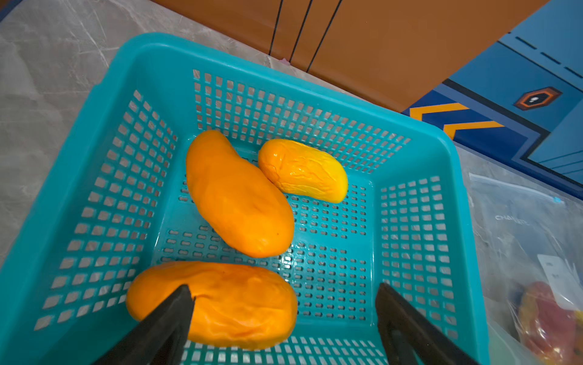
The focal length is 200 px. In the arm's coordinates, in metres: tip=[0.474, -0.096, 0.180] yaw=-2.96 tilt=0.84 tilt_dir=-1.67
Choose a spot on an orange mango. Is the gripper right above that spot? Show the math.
Orange mango: at (218, 303)
Where the gripper would land: (253, 275)
Error right in the image ≈ -0.029 m
Error up in the image ≈ -0.018 m
Image right, in the arm's axes = (cos(yaw), sin(yaw)) = (cos(-2.96), sin(-2.96)) = (-0.984, -0.181)
Image up, in the arm's axes = (-sin(yaw), cos(yaw)) = (0.181, -0.984)
Move = error right * image right + error up * image up = -0.029 * (-0.984, -0.181) + (-0.018) * (0.181, -0.984) = (0.025, 0.023) m
Goal = tip + move = (0.474, -0.096) + (0.025, 0.023) = (0.499, -0.073) m
Distance to move = sqrt(0.025^2 + 0.023^2) = 0.034 m
Lined up (within 0.02 m)? 0.034 >= 0.02, so no
